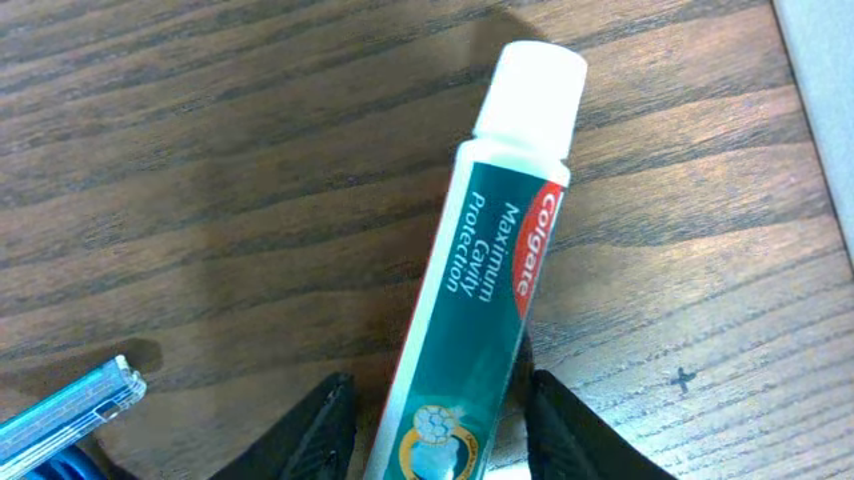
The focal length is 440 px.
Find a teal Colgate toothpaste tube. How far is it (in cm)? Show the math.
Position in the image: (491, 267)
Edges: (431, 253), (536, 283)
Size in the image = √((536 - 431)² + (283 - 253)²) = 109 px
Physical size ≈ 2.0 cm
Distance = focal length · physical size / size in the image = 440 · 2.0 / 109 = 8.1 cm
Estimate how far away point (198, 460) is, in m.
0.098
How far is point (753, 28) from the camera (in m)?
0.094
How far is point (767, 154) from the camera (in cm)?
9.6
